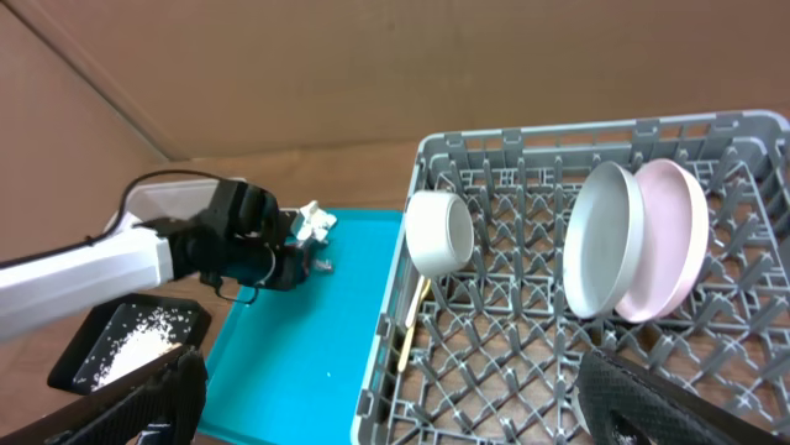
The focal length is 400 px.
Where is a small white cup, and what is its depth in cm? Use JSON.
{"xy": [440, 233], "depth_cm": 47.7}
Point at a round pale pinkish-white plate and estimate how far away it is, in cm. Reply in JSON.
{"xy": [673, 195], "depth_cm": 41.7}
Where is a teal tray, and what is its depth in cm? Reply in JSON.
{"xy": [286, 364], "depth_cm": 62.7}
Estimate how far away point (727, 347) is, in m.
0.430
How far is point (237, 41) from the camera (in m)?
0.743
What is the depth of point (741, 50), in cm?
56.9
